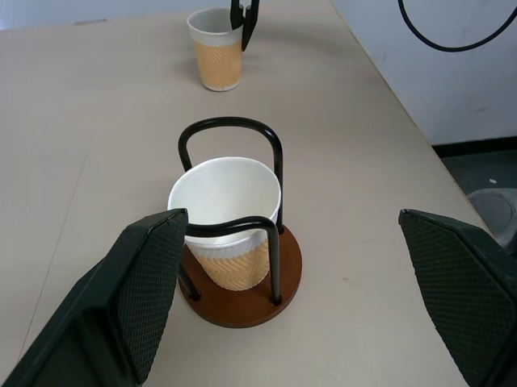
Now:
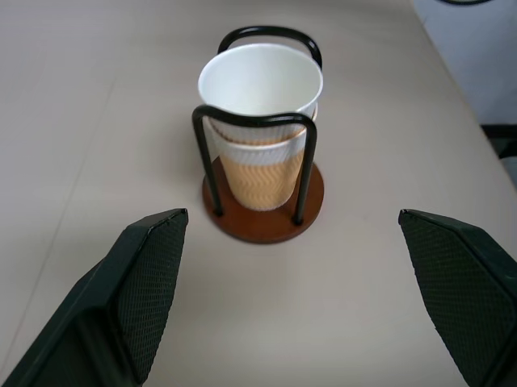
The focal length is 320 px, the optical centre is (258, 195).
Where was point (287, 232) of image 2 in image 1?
[266, 313]
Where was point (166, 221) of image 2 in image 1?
on the gripper
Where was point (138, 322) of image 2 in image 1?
on the gripper
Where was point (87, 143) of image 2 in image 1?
[59, 229]
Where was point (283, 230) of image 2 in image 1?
[263, 312]
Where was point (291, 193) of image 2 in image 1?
[265, 273]
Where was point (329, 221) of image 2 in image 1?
[310, 292]
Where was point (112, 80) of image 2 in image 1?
[83, 158]
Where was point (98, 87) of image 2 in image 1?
[69, 167]
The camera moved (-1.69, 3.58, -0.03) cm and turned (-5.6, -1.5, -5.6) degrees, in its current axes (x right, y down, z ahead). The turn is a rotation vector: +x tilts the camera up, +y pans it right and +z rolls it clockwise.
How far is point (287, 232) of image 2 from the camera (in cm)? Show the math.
Same point in image 1: (266, 313)
Lens distortion: small
With the camera's turn undone = (266, 313) rotated by (5.6, 1.5, 5.6) degrees = (264, 279)
Parallax in y = 279 - 232 = 47 px
Pixels from centre = 279 - 195 = 84 px
Depth = (focal length * move down - pixels from centre * move ahead) / parallax = (320 * 3.58 - 84 * (-0.03)) / 47 = (1145.6 - (-2.52)) / 47 = 1148.12 / 47 = 24.4 cm
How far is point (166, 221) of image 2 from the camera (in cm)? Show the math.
Same point in image 1: it moves with the camera, so can't triangulate
Estimated depth: about 8.4 cm
